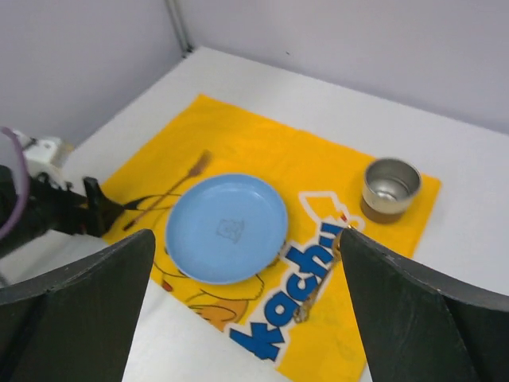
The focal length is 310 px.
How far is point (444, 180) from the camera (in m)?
0.521
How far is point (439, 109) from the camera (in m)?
0.607
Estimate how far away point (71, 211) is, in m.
0.470
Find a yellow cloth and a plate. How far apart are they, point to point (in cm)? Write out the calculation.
Yellow cloth: pixel (315, 173), depth ≈ 56.6 cm
Plate: pixel (227, 227), depth ≈ 52.2 cm
Offset across the image ≈ 18.2 cm
Depth offset = 56.6 − 52.2 = 4.4 cm
Straight-line distance = √(offset across the image² + depth offset²) = √(18.2² + 4.4²) = 18.7 cm
